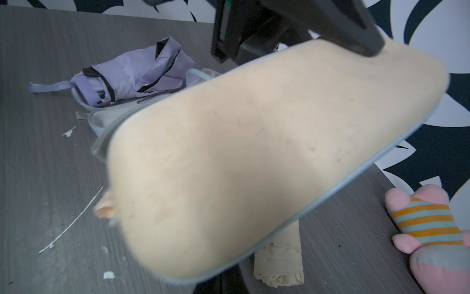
How far from the tips of my gripper is the fabric at 278,258 (centimetres)?

14

